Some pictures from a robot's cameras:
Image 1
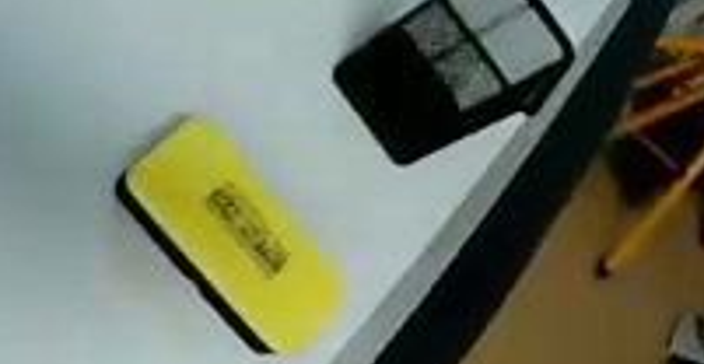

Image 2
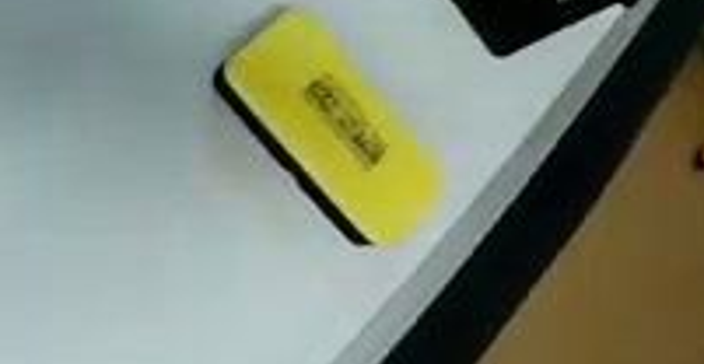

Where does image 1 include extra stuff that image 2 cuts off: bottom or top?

Top.

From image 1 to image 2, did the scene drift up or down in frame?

Up.

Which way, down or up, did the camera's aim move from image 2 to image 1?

Up.

